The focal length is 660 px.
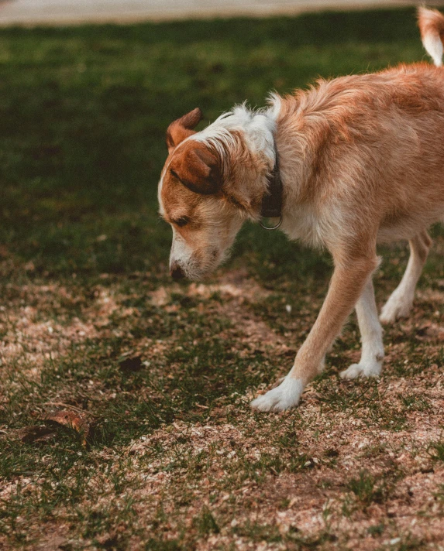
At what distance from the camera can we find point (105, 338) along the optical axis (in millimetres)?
4887

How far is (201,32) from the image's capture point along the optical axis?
1288 centimetres

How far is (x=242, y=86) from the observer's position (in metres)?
9.99

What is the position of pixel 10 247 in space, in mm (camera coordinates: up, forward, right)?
(272, 6305, -2035)

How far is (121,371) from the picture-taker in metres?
4.47

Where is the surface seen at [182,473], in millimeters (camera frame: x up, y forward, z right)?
(-1027, 3387, -204)

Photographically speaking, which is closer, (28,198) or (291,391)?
(291,391)

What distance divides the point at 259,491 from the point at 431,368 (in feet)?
5.32

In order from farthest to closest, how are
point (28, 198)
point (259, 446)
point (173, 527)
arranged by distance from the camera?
1. point (28, 198)
2. point (259, 446)
3. point (173, 527)

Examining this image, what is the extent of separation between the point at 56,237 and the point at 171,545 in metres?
4.13

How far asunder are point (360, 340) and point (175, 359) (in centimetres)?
131

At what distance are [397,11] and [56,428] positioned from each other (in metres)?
13.1

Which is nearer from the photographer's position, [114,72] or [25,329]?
[25,329]

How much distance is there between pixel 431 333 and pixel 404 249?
165 cm

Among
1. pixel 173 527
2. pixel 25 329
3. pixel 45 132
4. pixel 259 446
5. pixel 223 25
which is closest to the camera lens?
pixel 173 527

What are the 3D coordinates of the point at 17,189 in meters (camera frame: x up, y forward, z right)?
(0.97, 7.39, -2.31)

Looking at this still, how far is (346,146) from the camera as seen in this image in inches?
149

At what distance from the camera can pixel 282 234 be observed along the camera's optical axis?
252 inches

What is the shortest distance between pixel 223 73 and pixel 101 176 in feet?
12.1

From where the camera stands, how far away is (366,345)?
14.4 ft

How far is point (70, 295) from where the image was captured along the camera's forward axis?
554 cm

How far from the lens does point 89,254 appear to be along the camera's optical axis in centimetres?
618

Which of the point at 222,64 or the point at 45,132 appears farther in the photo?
the point at 222,64
